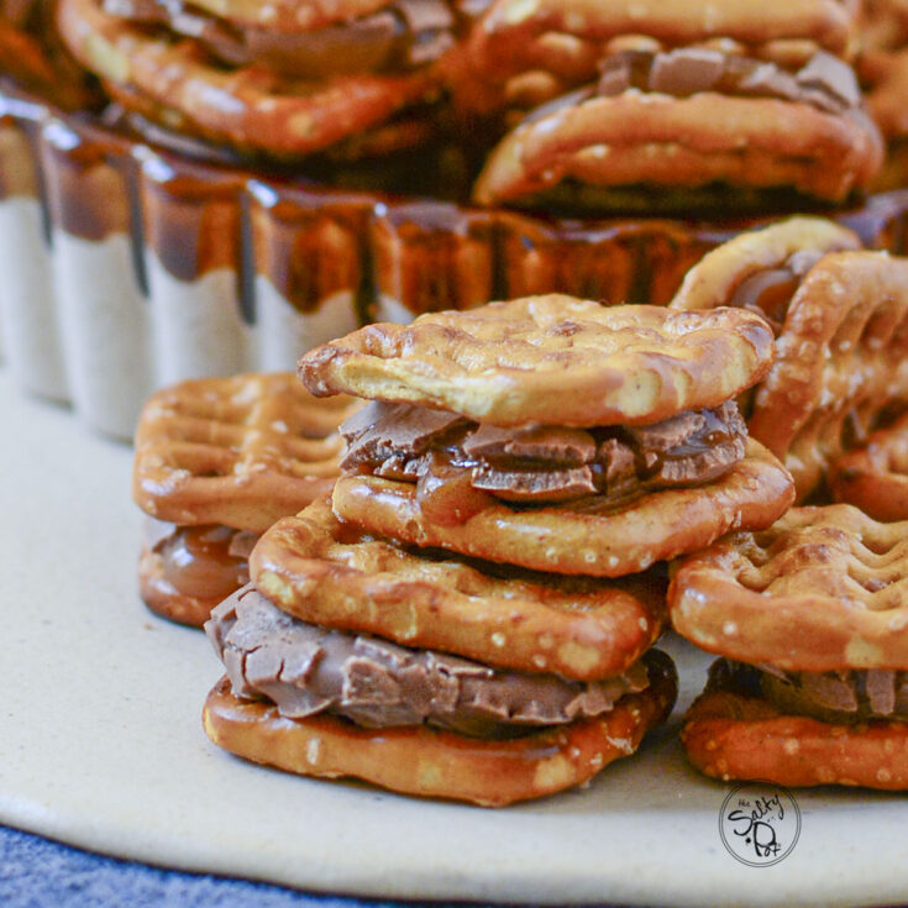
Q1. Can you estimate how long the golden brown pretzel at (551,361) is in inches? Return JSON.
A1. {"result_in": 1.3}

Q2. what length is the melted chocolate filling at (390,678)
[inches] Return JSON.
A2. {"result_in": 1.1}

Q3. From where this photo was taken, how far away is the golden brown pretzel at (551,361) in inches? Return JSON.
A3. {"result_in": 5.0}

